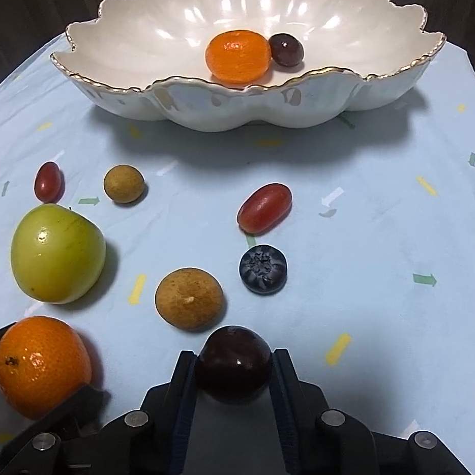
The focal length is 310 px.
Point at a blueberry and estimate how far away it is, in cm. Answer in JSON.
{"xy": [263, 265], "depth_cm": 13.5}
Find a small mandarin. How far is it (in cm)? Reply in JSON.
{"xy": [238, 57], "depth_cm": 17.3}
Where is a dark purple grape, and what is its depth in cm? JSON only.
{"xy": [286, 50], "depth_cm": 18.3}
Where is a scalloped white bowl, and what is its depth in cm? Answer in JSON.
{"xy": [139, 61], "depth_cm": 22.2}
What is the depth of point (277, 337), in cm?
13.3
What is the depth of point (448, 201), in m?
0.15
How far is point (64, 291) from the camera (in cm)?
12.8
